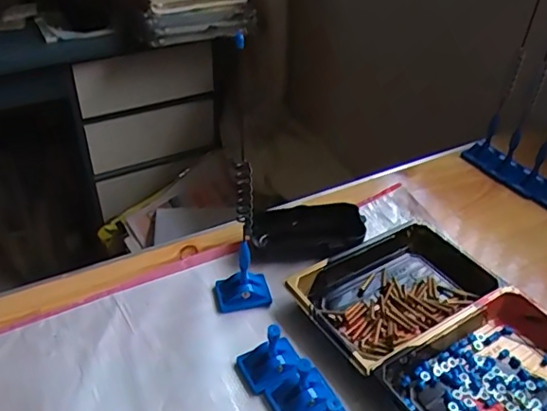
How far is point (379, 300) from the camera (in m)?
0.452
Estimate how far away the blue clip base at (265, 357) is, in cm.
39.2
